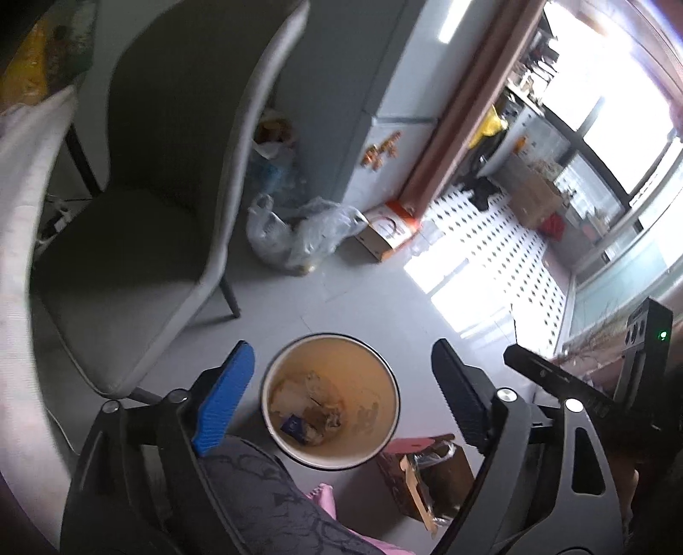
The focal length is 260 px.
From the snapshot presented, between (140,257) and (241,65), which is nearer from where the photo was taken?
(241,65)

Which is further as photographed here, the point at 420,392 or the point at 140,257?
the point at 420,392

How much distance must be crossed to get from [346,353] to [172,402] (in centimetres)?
43.4

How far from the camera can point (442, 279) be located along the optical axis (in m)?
1.186

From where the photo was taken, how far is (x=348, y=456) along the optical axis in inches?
14.91

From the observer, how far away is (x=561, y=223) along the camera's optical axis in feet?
5.870

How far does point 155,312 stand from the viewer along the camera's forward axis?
1.140 feet

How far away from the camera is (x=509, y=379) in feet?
3.238

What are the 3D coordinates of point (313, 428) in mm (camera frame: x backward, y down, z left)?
(-531, 359, 65)

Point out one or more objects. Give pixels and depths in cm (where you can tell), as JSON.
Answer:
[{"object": "round cream trash bin", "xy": [342, 356], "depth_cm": 49.5}, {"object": "orange-white box", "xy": [386, 231], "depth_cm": 107.8}, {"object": "brown open box", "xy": [431, 474]}, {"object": "grey chair", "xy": [141, 239], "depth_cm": 39.8}]

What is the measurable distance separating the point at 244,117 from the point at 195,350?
715 millimetres

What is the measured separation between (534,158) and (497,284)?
5.233ft

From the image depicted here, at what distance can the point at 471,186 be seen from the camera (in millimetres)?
1822

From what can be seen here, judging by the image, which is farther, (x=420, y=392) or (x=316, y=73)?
(x=420, y=392)

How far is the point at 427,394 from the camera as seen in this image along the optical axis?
0.857 meters

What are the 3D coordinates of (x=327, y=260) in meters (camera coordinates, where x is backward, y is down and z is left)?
(-1.050, -0.054, 0.057)

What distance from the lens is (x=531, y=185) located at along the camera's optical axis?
1.723 metres

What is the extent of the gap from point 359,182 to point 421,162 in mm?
375
